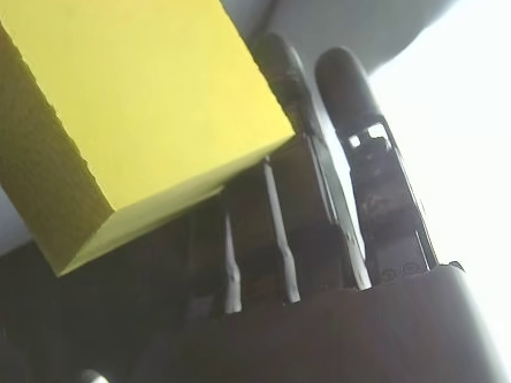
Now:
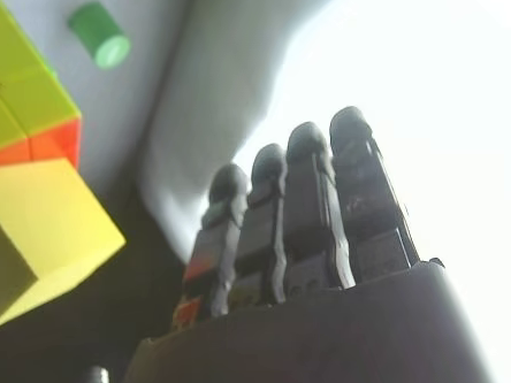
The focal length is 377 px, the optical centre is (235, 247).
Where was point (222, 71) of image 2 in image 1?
out of view
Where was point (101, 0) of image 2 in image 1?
out of view
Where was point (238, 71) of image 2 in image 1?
out of view
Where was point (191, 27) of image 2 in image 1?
out of view
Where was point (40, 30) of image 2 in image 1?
out of view
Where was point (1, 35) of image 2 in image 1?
out of view
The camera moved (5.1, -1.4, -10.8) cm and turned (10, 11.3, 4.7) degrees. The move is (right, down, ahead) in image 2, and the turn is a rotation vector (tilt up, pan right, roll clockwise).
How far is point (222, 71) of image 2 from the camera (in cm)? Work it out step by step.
Same point in image 1: out of view, so can't triangulate
Estimated depth ≈ 37.1 cm
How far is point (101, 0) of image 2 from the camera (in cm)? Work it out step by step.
Same point in image 1: out of view, so can't triangulate
Estimated depth ≈ 26.6 cm
